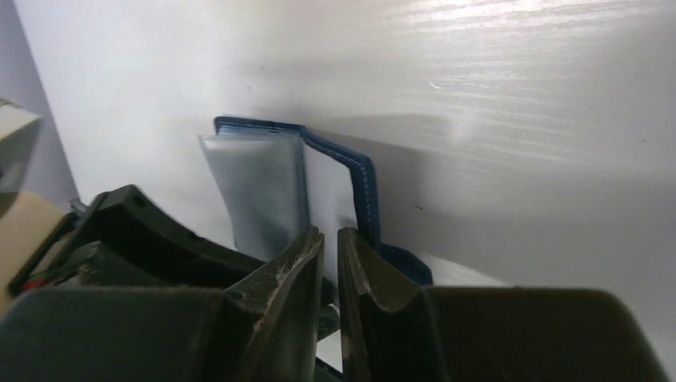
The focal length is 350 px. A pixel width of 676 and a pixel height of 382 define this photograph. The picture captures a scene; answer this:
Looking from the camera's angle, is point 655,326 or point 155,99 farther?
point 155,99

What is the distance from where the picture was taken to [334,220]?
0.160 metres

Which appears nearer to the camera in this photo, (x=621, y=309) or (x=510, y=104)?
(x=621, y=309)

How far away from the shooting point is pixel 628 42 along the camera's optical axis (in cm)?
10.1

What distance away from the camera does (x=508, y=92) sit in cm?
12.5

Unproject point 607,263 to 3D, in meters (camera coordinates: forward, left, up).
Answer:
(0.123, -0.099, -0.027)

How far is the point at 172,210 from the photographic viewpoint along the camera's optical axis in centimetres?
34.1

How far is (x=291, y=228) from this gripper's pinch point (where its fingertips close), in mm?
45

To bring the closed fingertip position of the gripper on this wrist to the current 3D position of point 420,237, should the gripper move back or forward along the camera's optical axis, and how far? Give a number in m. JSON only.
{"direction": "forward", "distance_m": 0.021}

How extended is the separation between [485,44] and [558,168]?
0.052 metres

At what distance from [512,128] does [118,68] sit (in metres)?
0.339

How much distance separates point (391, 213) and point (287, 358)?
0.391ft

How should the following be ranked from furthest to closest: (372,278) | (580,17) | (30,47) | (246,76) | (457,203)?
1. (30,47)
2. (246,76)
3. (457,203)
4. (580,17)
5. (372,278)

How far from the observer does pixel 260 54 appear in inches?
7.77

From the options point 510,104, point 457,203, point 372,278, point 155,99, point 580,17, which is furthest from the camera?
point 155,99

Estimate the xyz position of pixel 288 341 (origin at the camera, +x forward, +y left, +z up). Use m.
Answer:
(0.065, 0.009, -0.029)

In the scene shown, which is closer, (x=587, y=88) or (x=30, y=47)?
(x=587, y=88)

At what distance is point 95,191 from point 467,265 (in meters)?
0.520

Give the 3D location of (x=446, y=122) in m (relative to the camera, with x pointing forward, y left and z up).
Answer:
(0.143, -0.046, 0.028)

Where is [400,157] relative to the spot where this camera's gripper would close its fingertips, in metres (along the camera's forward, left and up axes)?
(0.013, -0.033, 0.033)

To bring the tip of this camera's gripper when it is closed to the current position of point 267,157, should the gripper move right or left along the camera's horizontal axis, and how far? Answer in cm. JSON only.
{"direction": "left", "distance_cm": 3.2}

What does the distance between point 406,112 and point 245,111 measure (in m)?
0.113

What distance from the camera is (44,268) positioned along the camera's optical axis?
0.120m

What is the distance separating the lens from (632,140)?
10.8cm

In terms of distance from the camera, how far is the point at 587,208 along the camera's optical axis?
0.122 m

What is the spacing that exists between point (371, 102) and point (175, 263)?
0.401ft

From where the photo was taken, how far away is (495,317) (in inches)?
1.26
